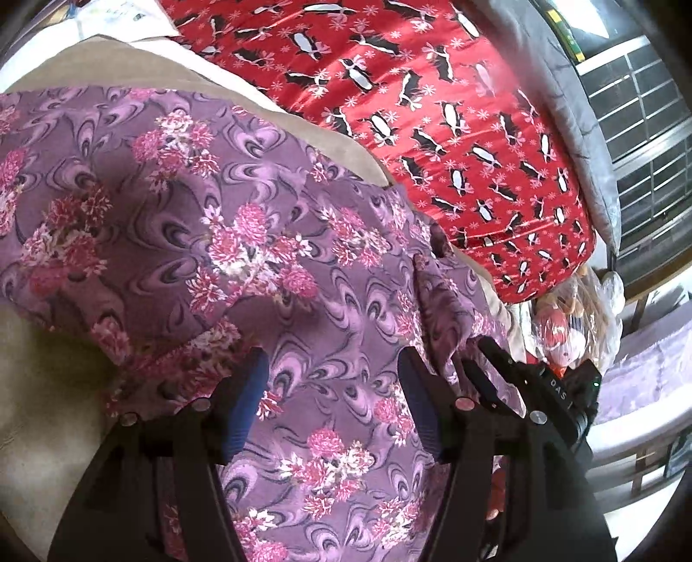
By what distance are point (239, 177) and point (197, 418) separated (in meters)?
0.133

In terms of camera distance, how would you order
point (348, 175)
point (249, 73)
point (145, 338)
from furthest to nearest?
point (249, 73)
point (348, 175)
point (145, 338)

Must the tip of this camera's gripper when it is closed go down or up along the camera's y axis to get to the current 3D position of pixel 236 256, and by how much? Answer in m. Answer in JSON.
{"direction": "up", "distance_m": 0.049}

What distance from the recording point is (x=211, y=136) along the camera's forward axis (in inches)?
5.34

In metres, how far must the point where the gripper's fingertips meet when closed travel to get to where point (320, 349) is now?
0.022

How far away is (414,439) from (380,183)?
0.236m

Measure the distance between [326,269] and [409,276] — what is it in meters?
0.088

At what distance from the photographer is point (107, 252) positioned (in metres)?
0.087

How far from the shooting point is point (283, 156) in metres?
0.174

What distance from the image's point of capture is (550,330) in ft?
2.204

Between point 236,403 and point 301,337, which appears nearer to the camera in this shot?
point 236,403

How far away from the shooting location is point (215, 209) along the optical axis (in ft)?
0.426

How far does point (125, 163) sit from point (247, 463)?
0.163 metres

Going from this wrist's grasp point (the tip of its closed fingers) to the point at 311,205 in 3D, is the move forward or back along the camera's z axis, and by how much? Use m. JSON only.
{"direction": "forward", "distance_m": 0.052}

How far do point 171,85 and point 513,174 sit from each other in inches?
17.31

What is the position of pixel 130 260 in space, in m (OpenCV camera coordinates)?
(-0.092, -0.010, 0.094)

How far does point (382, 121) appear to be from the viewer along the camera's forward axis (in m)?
0.302

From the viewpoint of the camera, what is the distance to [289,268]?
0.157 metres

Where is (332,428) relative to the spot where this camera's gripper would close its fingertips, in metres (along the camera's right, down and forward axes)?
(-0.001, 0.047, 0.004)

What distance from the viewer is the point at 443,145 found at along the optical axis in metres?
0.312

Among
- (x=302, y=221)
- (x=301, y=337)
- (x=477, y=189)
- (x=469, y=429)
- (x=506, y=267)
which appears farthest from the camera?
(x=506, y=267)

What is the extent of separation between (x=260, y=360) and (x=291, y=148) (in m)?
0.153

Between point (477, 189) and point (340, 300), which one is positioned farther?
point (477, 189)

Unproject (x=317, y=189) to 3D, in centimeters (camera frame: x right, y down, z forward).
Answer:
(-1.3, -7.0, 19.0)

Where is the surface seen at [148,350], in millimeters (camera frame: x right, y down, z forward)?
(-78, 28, 89)

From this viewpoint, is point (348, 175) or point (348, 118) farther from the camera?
point (348, 118)

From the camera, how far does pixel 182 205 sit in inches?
4.57
